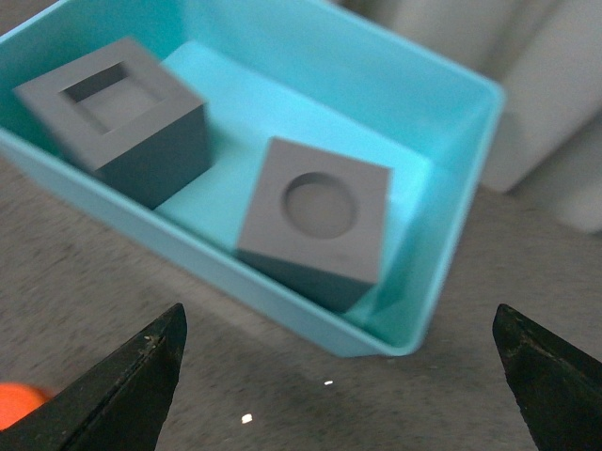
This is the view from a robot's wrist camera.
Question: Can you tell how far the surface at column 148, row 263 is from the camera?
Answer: 29.4 centimetres

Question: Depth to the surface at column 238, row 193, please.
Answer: 33.2 centimetres

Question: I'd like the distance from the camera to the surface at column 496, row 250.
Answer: 35.2 centimetres

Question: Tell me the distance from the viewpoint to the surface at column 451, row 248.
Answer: 22.5 centimetres

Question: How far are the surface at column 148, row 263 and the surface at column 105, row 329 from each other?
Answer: 5.6 centimetres

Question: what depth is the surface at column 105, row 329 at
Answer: 26.8 centimetres

